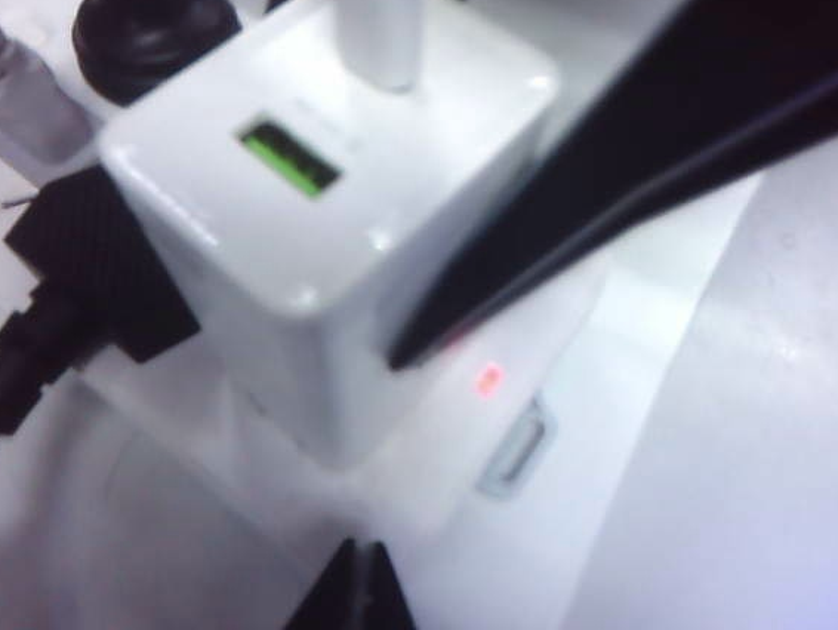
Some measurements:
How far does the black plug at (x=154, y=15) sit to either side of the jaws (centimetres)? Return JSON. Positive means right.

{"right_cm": -5.8}

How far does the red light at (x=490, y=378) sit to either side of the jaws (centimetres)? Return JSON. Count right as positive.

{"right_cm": 2.3}

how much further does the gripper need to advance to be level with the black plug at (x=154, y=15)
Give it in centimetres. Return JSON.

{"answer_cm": 10.9}

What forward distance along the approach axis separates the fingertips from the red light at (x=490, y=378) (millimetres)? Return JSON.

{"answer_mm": 63}

